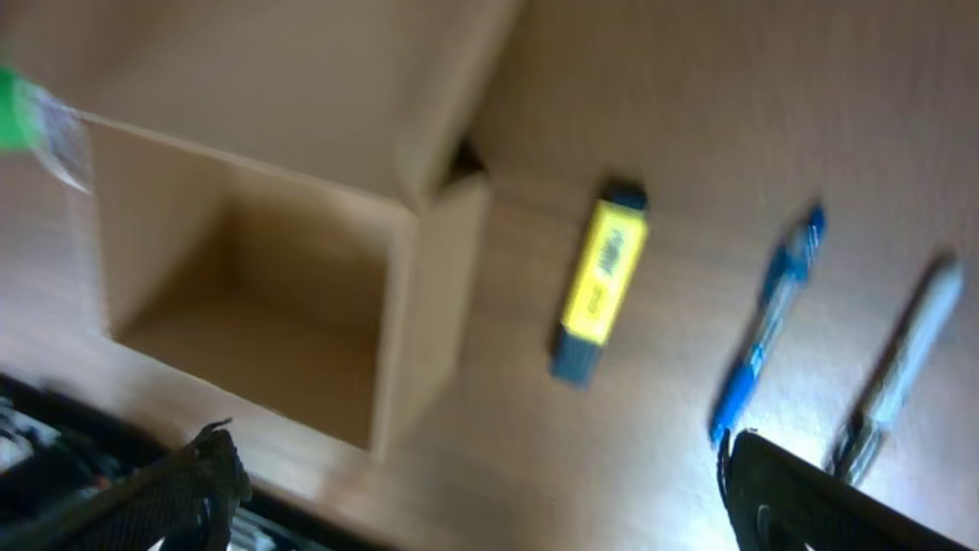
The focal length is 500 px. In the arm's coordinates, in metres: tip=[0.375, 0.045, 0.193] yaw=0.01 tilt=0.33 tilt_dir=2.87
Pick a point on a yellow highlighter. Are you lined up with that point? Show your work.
Yellow highlighter: at (617, 231)
Spot straight below the gripper: (598, 229)
Error right in the picture ~ 0.010 m
Error up in the picture ~ 0.000 m
Picture right, in the arm's axes = (cos(yaw), sin(yaw)) = (cos(0.01), sin(0.01)) = (1.000, 0.010)
Picture up, in the arm's axes = (-sin(yaw), cos(yaw)) = (-0.010, 1.000)
Move = error right * picture right + error up * picture up = 0.010 * (1.000, 0.010) + 0.000 * (-0.010, 1.000) = (0.010, 0.000) m
Target = tip + move = (0.375, 0.045) + (0.010, 0.000) = (0.385, 0.045) m
Distance to move = sqrt(0.010**2 + 0.000**2) = 0.010 m
Lined up (within 0.02 m)? 0.010 < 0.02, so yes
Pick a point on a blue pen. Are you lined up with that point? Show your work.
Blue pen: at (787, 276)
Spot straight below the gripper: (598, 229)
Error right in the picture ~ 0.095 m
Error up in the picture ~ -0.018 m
Picture right, in the arm's axes = (cos(yaw), sin(yaw)) = (cos(0.01), sin(0.01)) = (1.000, 0.010)
Picture up, in the arm's axes = (-sin(yaw), cos(yaw)) = (-0.010, 1.000)
Move = error right * picture right + error up * picture up = 0.095 * (1.000, 0.010) + (-0.018) * (-0.010, 1.000) = (0.095, -0.017) m
Target = tip + move = (0.375, 0.045) + (0.095, -0.017) = (0.470, 0.028) m
Distance to move = sqrt(0.095**2 + (-0.017)**2) = 0.097 m
Lined up (within 0.02 m)? 0.097 >= 0.02, so no
